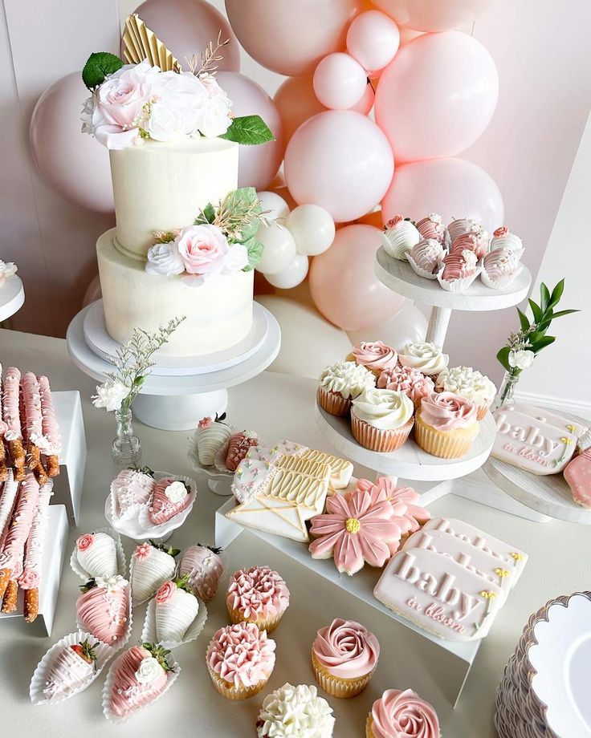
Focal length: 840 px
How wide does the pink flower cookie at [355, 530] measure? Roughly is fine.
95 mm
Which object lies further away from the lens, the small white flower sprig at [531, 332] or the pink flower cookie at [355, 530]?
The small white flower sprig
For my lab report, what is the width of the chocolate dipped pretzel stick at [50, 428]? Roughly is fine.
17 mm
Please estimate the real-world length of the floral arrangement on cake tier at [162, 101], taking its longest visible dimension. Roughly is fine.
202 mm
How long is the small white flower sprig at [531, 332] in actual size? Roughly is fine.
173 mm
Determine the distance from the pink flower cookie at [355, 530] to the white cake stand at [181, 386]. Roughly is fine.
293 mm
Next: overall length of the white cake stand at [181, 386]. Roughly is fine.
251 mm
